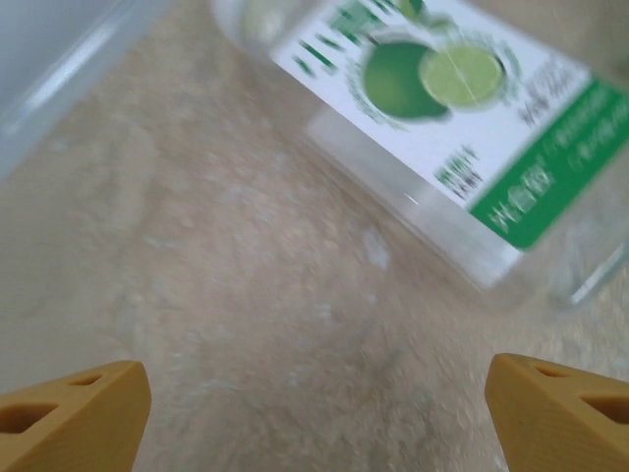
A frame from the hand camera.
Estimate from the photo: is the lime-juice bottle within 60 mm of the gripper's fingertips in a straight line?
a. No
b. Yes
a.
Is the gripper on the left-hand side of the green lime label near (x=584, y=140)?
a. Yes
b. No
a.
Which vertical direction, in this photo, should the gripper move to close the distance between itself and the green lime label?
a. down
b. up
b.
